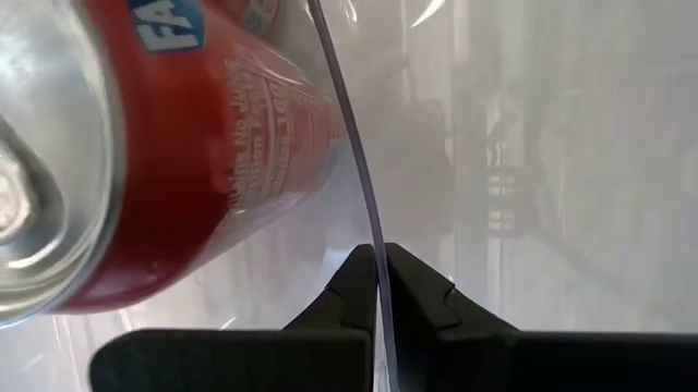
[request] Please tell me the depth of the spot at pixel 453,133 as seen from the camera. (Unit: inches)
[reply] 5.9 in
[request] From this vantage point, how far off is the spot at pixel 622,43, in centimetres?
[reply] 13.5 cm
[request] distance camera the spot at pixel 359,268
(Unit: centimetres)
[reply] 8.4 cm
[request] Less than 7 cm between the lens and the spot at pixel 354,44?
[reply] No
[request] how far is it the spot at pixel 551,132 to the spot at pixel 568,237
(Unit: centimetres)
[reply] 4.6 cm
